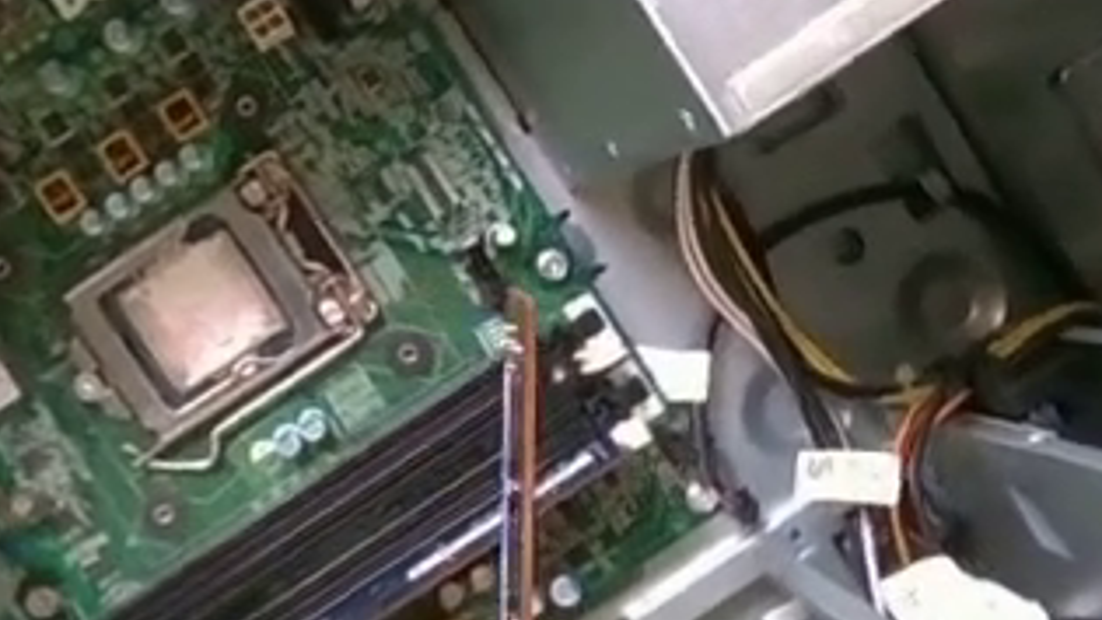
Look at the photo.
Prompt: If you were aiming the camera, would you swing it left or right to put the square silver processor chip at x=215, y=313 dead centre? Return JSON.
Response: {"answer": "left"}

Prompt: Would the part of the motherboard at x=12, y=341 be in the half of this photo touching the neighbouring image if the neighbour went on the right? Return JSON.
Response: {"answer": "no"}

